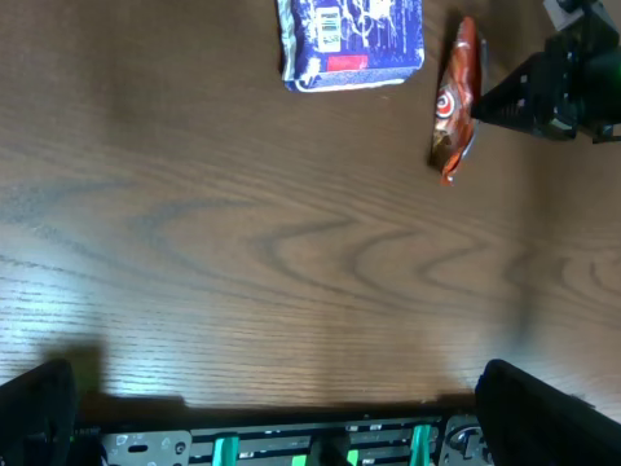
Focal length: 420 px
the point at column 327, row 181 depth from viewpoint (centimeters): 41.6
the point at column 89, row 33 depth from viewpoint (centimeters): 30.2
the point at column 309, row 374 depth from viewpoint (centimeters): 43.6
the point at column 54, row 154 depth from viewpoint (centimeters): 30.1
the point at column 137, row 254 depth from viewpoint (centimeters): 34.0
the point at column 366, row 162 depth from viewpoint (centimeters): 43.4
